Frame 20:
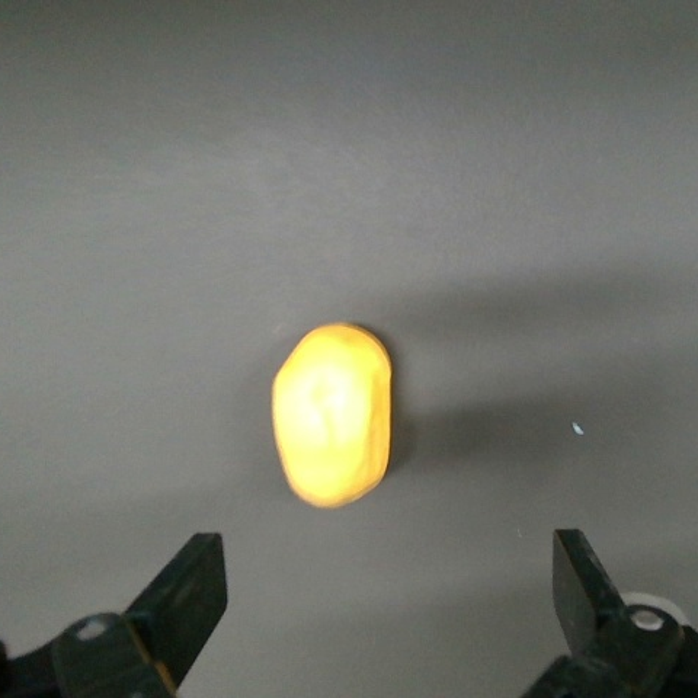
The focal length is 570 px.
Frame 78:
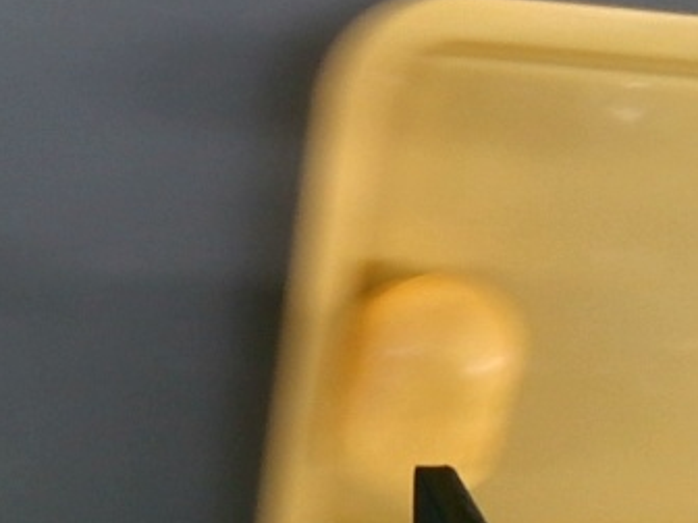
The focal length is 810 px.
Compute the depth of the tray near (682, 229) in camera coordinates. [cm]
31.2
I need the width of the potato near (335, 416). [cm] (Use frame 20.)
5.9
